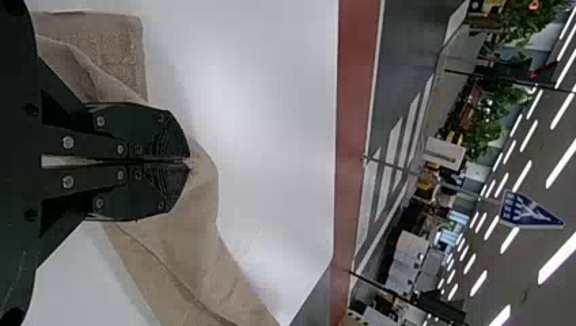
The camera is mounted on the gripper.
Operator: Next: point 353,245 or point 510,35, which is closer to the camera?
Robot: Looks like point 353,245.
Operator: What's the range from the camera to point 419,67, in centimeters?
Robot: Around 484 cm.
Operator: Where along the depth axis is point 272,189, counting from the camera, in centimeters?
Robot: Close to 54 cm.
